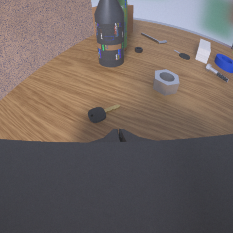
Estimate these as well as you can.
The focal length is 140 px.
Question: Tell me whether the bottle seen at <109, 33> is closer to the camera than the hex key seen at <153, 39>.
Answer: yes

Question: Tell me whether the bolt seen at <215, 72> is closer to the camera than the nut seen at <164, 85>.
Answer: no

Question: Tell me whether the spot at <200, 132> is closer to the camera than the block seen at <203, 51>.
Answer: yes

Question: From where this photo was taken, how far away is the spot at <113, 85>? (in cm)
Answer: roughly 22.5 cm

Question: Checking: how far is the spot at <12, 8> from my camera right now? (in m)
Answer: roughly 0.262 m

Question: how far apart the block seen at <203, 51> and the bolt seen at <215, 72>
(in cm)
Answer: roughly 6.2 cm

